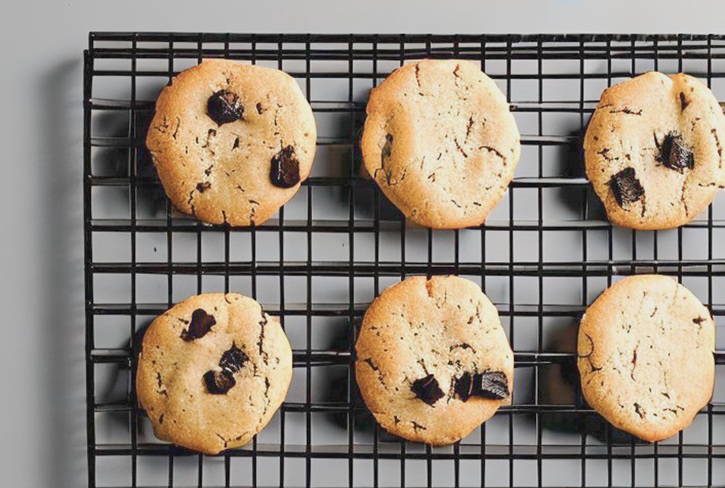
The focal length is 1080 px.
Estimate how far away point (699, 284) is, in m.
0.476
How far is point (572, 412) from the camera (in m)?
0.464
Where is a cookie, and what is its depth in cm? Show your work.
Pixel: (441, 142)
Opposite edges: (416, 62), (465, 226)
Span in pixels = sqrt((465 - 416)^2 + (226 - 62)^2) = 171 px
Actual span: about 7.1 cm
Distance from the camera = focal length * actual span / span in pixels = 1080 * 7.1 / 171 = 44.8 cm
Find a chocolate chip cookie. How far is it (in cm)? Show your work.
Pixel: (231, 141)
Opposite edges: (156, 168), (311, 112)
Span in pixels = sqrt((311 - 156)^2 + (168 - 112)^2) = 165 px
Actual span: about 6.9 cm
Distance from the camera = focal length * actual span / span in pixels = 1080 * 6.9 / 165 = 45.2 cm
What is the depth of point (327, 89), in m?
0.475
